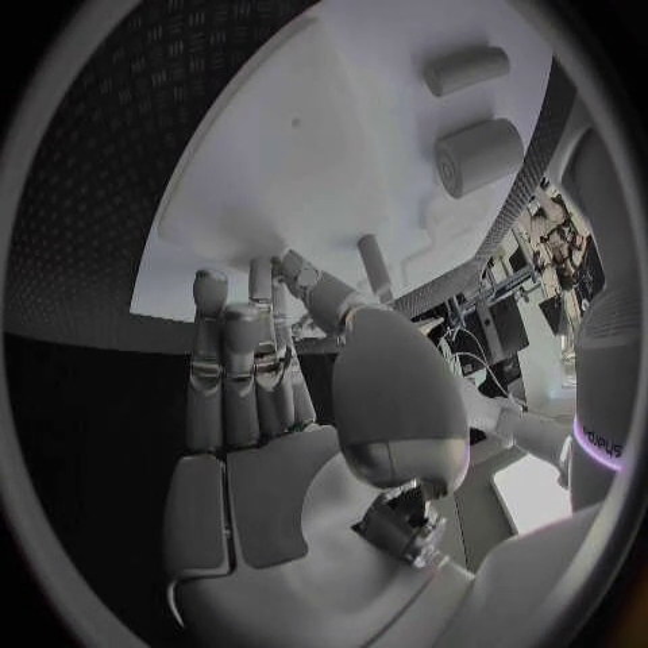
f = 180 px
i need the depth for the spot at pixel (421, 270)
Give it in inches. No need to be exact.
Roughly 10 inches.
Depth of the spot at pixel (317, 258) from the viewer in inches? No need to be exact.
Roughly 6 inches.
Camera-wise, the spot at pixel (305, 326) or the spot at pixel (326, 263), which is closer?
The spot at pixel (326, 263).
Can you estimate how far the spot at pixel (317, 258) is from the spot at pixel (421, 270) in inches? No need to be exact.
Roughly 8 inches.
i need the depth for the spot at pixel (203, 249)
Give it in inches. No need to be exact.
Roughly 4 inches.
